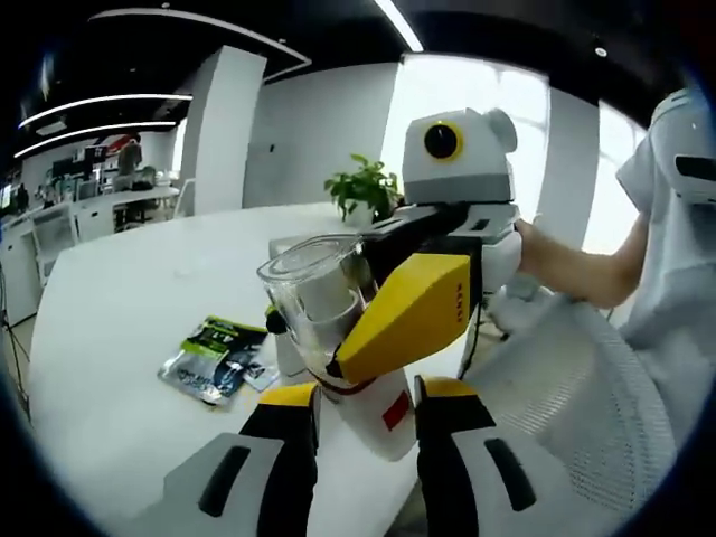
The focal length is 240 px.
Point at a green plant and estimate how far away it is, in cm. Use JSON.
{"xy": [369, 185], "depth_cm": 104.4}
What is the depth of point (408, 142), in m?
0.145
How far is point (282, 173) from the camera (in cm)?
306.9
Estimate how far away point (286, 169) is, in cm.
302.4
